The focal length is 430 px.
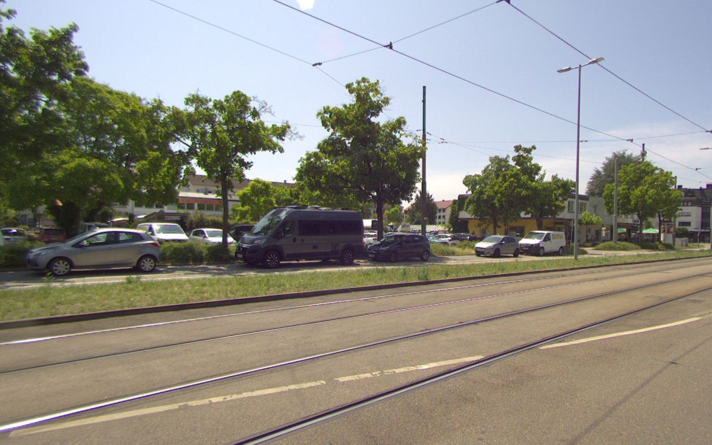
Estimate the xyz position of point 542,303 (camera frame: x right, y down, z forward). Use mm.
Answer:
(4020, 1675, 9034)

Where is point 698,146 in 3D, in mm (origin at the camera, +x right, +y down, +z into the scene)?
(34253, -7345, 41625)

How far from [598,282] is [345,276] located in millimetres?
8007

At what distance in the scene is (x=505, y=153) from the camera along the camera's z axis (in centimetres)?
4605

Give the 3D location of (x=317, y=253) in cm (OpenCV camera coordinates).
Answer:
(-172, 137, 1963)

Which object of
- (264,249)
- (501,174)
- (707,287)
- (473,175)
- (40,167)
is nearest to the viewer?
(707,287)

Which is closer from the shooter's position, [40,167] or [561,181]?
[40,167]

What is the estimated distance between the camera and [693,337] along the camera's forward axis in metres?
6.23

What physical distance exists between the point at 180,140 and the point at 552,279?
15908 mm

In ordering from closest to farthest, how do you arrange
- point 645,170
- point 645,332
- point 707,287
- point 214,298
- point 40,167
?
1. point 645,332
2. point 214,298
3. point 707,287
4. point 40,167
5. point 645,170

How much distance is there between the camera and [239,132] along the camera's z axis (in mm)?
18102

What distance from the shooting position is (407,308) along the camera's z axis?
8305 mm

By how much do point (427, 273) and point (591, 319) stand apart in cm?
602

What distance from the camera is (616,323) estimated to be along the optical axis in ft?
23.7

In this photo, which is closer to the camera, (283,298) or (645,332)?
(645,332)

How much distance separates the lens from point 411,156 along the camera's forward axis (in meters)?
23.0

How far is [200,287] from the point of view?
9032 millimetres

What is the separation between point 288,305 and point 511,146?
35.5 meters

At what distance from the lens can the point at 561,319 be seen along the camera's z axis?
740 centimetres

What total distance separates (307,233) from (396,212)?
141ft

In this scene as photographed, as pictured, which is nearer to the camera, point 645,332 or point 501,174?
point 645,332

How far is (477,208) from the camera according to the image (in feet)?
156

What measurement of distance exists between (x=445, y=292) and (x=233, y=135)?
1251 centimetres
